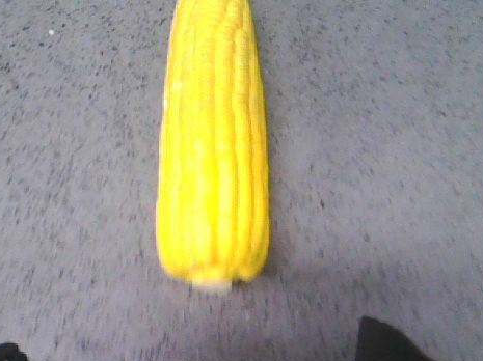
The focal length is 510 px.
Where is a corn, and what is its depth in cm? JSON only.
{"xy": [212, 210], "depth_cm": 21.7}
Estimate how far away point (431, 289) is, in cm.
25.6
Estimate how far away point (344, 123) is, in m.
0.284
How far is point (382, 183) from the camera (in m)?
0.273
